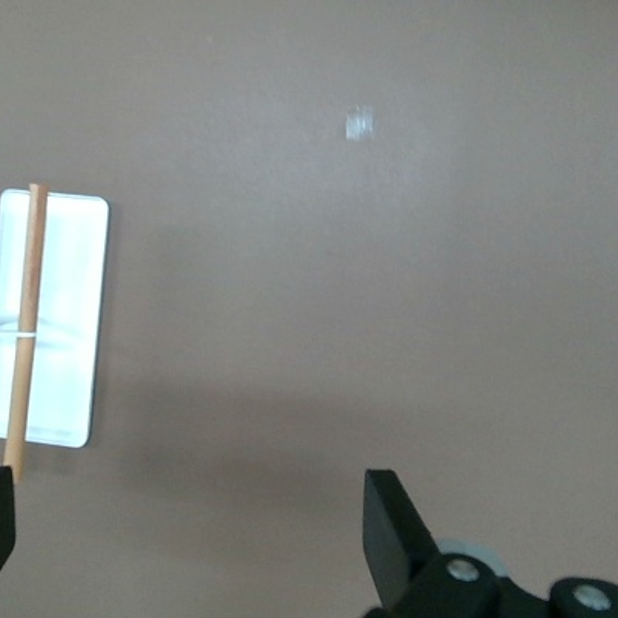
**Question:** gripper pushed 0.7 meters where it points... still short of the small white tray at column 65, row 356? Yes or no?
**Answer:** No.

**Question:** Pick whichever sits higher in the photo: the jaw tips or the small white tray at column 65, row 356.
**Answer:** The small white tray at column 65, row 356.

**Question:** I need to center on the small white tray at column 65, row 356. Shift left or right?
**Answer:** left

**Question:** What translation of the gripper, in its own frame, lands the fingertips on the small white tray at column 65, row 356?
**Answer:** Left 0.146 meters / down 0.068 meters / forward 0.395 meters.

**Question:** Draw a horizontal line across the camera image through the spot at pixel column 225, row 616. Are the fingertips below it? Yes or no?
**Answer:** No.

